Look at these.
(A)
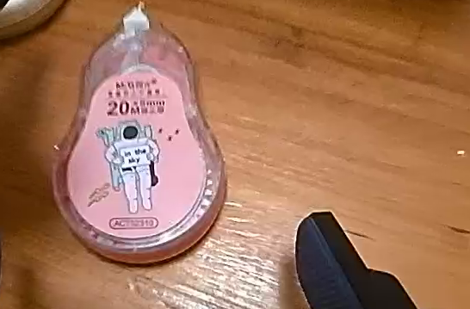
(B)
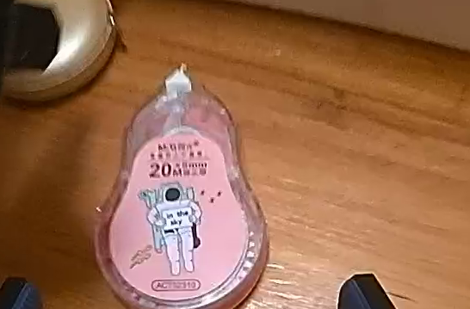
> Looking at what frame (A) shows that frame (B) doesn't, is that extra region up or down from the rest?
down
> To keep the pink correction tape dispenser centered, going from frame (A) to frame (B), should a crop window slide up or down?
down
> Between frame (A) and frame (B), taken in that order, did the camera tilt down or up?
up
